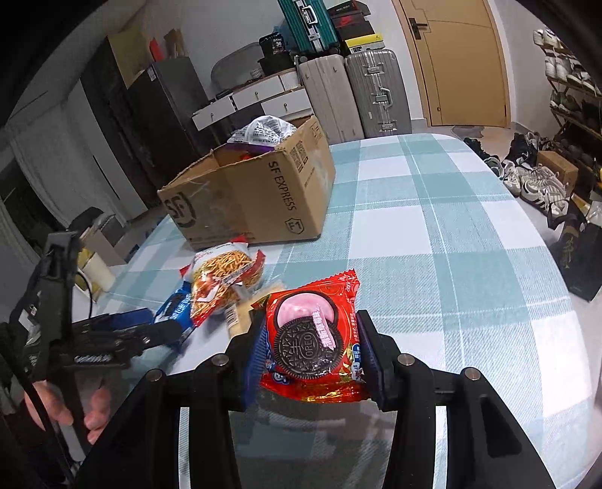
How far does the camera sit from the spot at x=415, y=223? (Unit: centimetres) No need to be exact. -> 23 cm.
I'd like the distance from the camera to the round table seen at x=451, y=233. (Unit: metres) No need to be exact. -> 0.21 m.
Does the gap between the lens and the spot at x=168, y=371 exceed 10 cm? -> Yep.
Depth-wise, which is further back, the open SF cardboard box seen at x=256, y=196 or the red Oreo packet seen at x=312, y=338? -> The open SF cardboard box.
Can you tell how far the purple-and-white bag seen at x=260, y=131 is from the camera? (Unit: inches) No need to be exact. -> 10 in.
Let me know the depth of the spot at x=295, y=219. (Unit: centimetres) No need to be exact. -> 24 cm.
